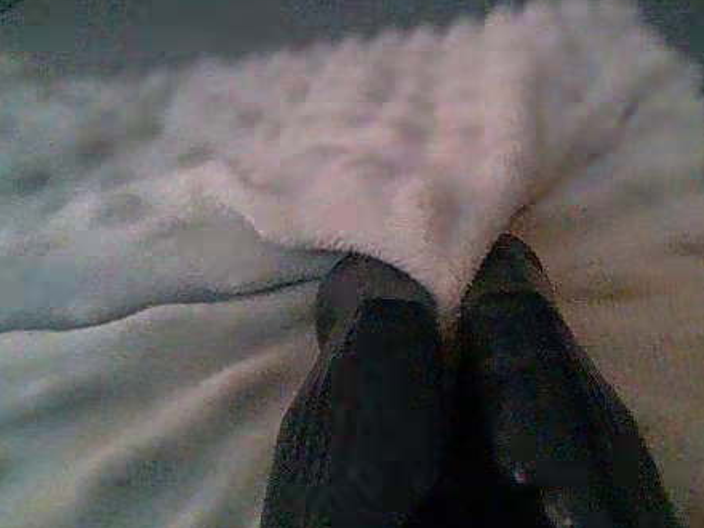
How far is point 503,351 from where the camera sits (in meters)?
0.066

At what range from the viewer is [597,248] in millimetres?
112

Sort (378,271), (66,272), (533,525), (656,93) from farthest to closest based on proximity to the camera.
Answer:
1. (656,93)
2. (66,272)
3. (378,271)
4. (533,525)

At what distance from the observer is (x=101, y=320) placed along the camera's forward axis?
106 millimetres

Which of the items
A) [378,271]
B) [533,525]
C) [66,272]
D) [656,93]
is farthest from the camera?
[656,93]

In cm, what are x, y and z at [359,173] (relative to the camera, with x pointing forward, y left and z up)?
(10.7, -0.1, 1.5)

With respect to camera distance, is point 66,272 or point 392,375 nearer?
point 392,375

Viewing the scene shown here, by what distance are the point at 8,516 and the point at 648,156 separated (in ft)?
0.408

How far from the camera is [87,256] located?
0.367 feet

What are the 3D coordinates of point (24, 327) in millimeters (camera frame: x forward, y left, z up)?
(108, 53, -10)

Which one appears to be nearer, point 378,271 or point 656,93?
point 378,271

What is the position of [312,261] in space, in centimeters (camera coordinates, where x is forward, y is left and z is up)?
(9.9, 0.6, 0.0)

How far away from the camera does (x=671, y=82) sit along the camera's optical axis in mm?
141

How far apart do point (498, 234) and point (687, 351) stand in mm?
36

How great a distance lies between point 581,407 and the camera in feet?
0.202

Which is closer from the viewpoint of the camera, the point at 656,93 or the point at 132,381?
the point at 132,381

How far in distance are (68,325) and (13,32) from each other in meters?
0.442

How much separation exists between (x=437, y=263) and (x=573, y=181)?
5.2 cm

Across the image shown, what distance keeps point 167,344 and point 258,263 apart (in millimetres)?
18

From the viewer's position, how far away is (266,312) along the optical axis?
10.0cm

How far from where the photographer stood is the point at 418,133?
0.122m

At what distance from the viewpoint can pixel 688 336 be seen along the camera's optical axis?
10.0cm
